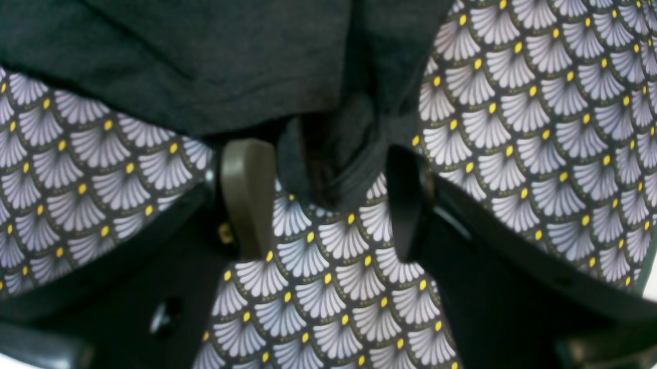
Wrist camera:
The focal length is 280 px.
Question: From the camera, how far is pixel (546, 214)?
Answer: 7.0 in

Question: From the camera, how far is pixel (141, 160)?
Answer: 6.5 in

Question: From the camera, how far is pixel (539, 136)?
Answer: 6.9 in

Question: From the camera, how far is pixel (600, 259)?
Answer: 7.1 in

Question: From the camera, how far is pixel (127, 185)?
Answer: 6.4 in

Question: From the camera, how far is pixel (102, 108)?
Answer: 6.4 in

